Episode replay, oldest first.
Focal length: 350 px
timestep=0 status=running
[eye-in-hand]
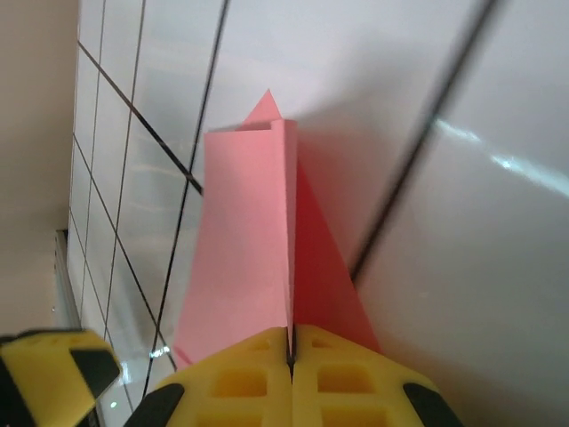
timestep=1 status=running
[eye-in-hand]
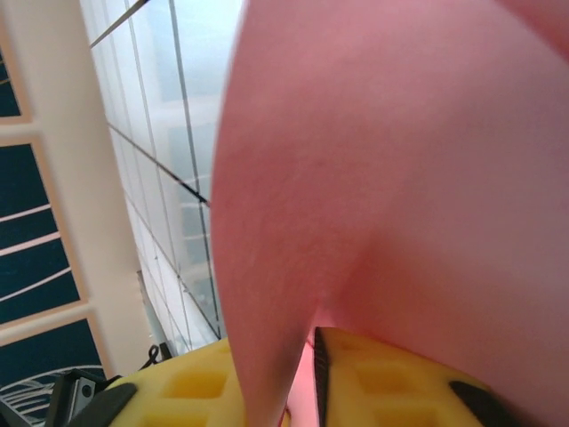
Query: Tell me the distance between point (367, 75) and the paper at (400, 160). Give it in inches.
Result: ~0.7 inches
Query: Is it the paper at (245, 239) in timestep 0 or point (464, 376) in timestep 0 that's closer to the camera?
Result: Point (464, 376) in timestep 0
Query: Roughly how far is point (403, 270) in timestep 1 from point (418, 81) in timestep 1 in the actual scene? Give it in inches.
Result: ~1.4 inches
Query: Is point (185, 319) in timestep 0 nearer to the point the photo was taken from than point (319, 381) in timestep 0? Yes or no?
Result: No
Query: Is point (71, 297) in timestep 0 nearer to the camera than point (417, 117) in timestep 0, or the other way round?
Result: Point (417, 117) in timestep 0
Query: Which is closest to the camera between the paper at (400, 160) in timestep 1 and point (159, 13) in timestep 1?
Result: The paper at (400, 160) in timestep 1
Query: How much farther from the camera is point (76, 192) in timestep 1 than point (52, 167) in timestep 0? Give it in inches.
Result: 4.2 inches
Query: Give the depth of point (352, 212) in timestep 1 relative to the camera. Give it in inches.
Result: ~3.0 inches
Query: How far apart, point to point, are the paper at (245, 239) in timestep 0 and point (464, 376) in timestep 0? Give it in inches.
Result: ~3.2 inches
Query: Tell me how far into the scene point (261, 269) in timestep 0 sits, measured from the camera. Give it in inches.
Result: ~4.7 inches
